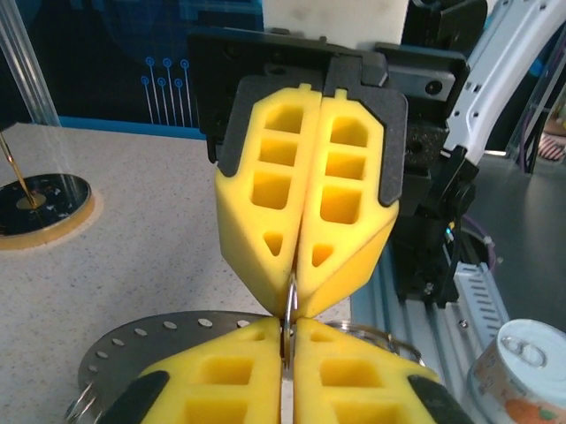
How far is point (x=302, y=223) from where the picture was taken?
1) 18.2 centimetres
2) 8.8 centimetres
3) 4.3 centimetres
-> 2
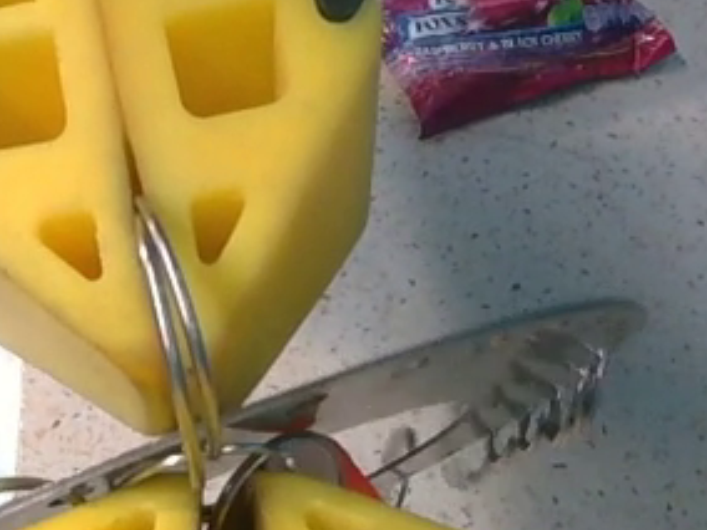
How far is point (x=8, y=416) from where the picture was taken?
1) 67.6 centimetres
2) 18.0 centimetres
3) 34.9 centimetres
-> 3
